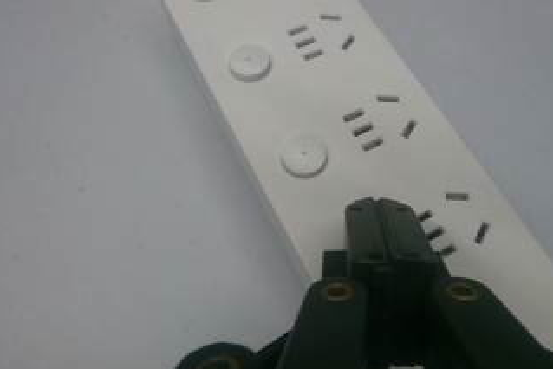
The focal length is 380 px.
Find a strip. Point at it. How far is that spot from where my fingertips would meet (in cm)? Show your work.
Where the fingertips would meet: pixel (363, 229), depth ≈ 11.2 cm
Strip: pixel (375, 130), depth ≈ 12.5 cm
Forward = object depth - fingertip depth = 12.5 - 11.2 = 1.3 cm
Right of the fingertips ≈ 0.5 cm
Down from the fingertips ≈ -3.2 cm
Distance = √(forward² + right² + down²) = √(1.3² + 0.5² + (-3.2)²) = 3.5 cm
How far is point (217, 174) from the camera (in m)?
0.151
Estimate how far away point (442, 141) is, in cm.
12.6
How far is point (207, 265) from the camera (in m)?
0.138
